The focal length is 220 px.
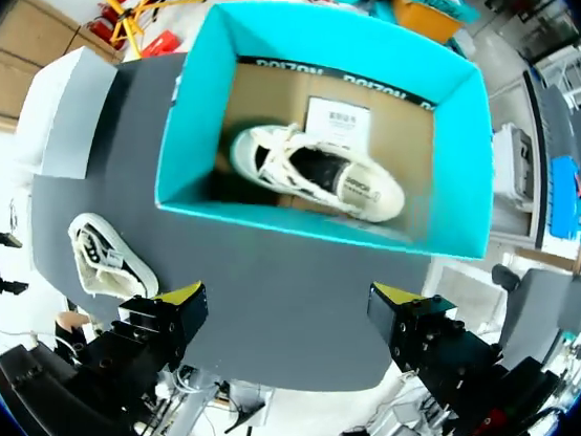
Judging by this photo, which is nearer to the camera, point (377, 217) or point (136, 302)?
point (136, 302)

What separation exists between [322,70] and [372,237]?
0.286 metres

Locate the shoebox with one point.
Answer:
(289, 224)

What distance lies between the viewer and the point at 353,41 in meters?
0.231

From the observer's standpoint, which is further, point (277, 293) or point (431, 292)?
point (431, 292)

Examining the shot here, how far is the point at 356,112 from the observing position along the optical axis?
0.339 meters

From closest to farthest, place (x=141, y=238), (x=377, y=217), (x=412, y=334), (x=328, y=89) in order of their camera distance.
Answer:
1. (x=412, y=334)
2. (x=377, y=217)
3. (x=328, y=89)
4. (x=141, y=238)

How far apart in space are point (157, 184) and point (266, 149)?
0.483 ft

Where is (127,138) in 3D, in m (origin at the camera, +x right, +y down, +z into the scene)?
(-0.339, -0.161, 0.346)

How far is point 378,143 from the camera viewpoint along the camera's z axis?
343 millimetres

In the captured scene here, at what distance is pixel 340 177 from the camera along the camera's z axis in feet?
0.847

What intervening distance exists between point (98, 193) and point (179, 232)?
24.6 centimetres

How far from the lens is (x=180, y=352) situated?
7.3 cm

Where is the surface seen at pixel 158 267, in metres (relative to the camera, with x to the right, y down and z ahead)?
(-0.252, 0.098, 0.365)

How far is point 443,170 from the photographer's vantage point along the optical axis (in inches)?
12.23

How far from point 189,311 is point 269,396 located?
116.4cm

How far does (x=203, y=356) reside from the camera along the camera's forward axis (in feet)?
1.246

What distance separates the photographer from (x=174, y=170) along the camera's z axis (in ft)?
0.733
